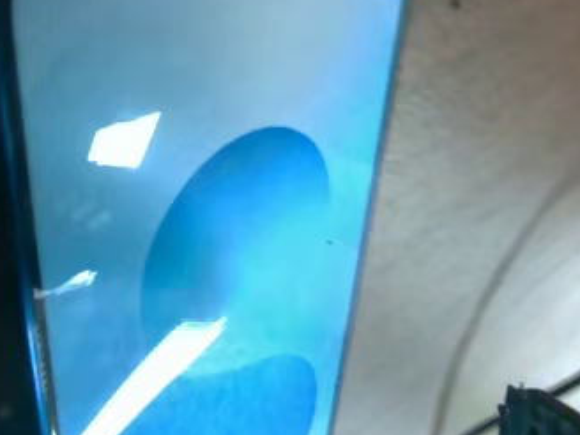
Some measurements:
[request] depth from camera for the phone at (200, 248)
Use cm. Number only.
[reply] 8.9
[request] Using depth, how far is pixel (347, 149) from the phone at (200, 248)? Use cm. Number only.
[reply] 3.3
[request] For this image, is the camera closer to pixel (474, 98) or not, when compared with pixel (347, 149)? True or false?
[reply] False
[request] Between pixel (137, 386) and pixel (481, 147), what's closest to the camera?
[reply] pixel (137, 386)
